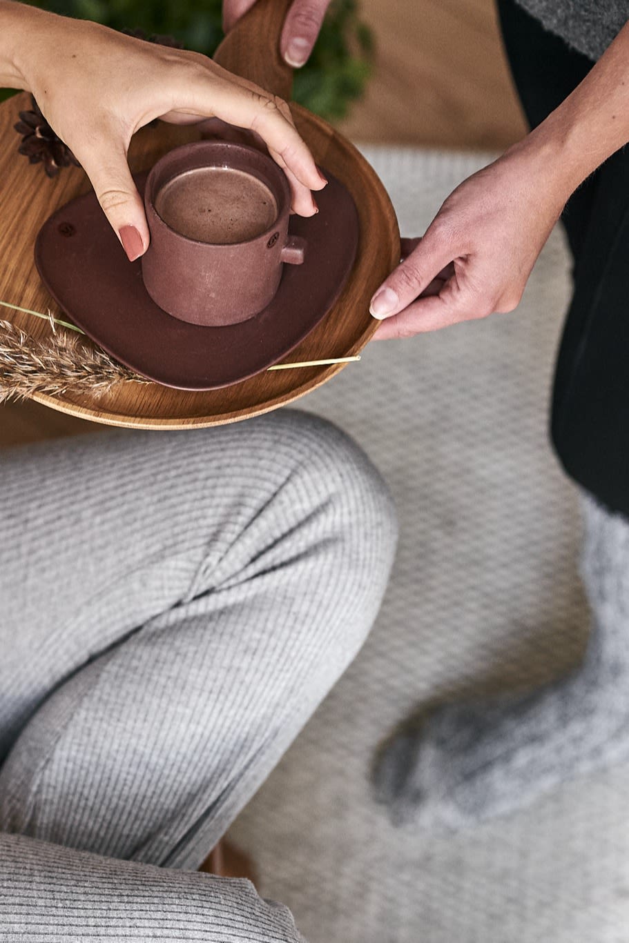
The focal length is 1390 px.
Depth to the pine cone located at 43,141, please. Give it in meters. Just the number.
0.797
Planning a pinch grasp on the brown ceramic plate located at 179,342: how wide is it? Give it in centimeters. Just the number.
15.7
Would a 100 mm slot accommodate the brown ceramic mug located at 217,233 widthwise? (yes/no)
Yes.
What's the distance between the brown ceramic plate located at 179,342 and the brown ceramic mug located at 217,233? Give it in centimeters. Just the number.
6.2
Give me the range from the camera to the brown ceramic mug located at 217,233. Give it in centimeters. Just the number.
74.4
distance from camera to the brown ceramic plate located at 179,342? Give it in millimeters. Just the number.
754
